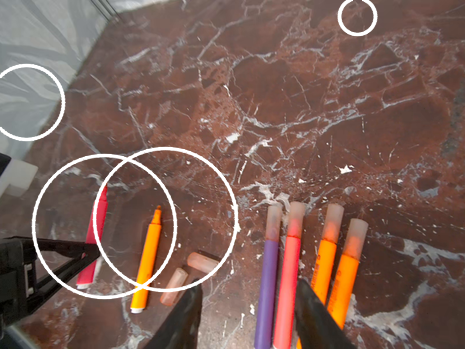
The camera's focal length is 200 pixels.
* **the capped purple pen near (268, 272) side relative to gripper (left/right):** right
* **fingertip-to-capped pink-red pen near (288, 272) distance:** 117 mm
